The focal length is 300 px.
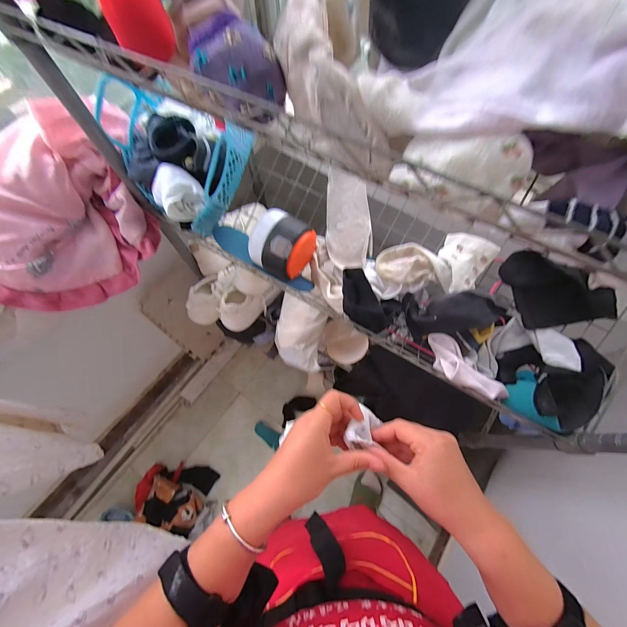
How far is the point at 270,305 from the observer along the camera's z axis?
85.2cm

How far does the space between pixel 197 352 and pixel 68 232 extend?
2.903 ft

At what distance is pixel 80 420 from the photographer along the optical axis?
68.1 cm

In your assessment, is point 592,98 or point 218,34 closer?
point 592,98

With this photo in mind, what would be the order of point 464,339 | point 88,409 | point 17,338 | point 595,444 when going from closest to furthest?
1. point 595,444
2. point 464,339
3. point 17,338
4. point 88,409

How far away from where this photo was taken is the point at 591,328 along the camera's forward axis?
506 millimetres

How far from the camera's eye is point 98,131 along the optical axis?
472mm

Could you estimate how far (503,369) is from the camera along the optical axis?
527mm

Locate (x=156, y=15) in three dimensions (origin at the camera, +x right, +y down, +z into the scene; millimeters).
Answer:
(-149, -282, 287)

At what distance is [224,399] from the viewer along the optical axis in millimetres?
1400

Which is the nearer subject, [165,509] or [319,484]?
[319,484]

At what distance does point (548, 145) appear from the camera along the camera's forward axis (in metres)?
0.259

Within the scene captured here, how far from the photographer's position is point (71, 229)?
1.854 feet

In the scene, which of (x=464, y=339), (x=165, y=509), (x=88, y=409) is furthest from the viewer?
(x=165, y=509)

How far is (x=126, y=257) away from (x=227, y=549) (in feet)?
1.858

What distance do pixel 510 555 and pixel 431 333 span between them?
12.89 inches

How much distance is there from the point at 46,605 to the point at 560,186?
723 mm

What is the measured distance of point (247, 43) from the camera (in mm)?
276

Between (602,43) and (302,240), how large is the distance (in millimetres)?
404

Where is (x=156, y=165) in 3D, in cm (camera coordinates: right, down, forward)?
(-26.9, -25.5, 52.1)

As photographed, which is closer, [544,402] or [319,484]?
[319,484]

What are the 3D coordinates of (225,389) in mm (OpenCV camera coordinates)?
(-411, 354, 1413)

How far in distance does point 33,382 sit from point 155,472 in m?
0.696
